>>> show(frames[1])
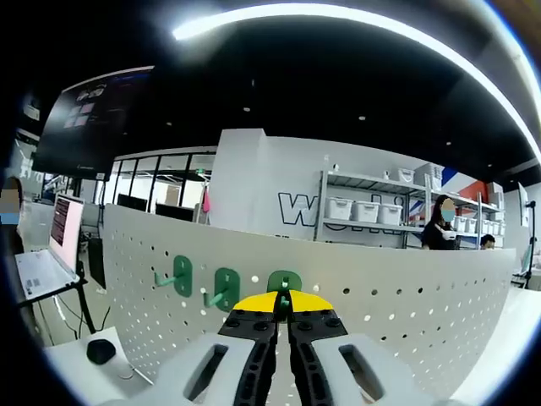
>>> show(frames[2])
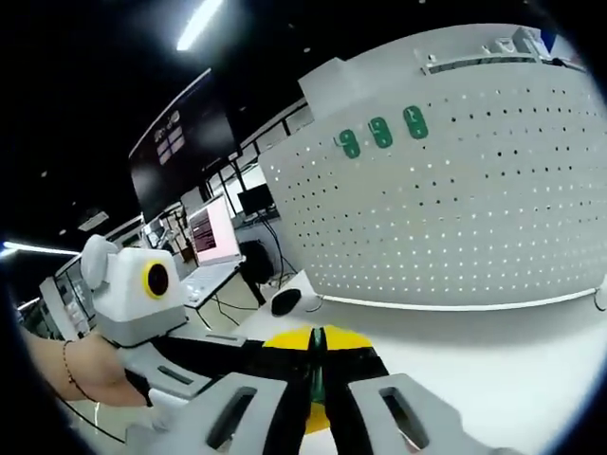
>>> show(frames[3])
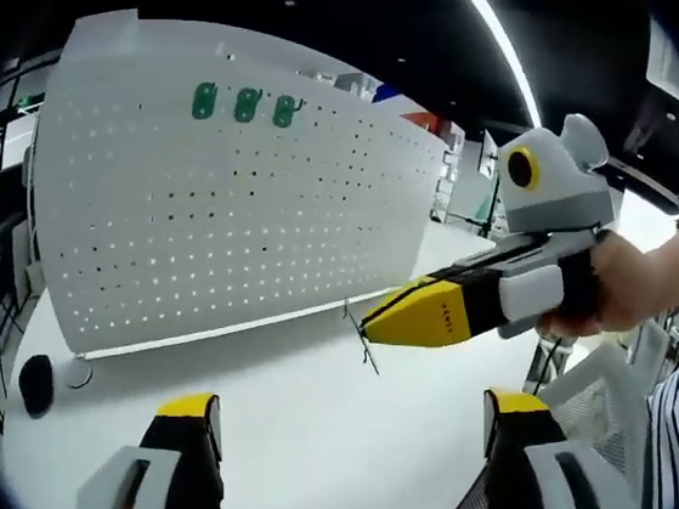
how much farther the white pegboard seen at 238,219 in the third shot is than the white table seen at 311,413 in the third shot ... 6.0 cm
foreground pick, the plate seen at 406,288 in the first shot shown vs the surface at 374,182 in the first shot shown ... the plate seen at 406,288 in the first shot shown
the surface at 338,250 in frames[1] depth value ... 13.3 cm
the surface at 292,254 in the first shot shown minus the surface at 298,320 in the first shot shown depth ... 6.5 cm
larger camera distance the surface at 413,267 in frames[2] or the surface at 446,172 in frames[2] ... the surface at 413,267 in frames[2]
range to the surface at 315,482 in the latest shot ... 16.6 cm
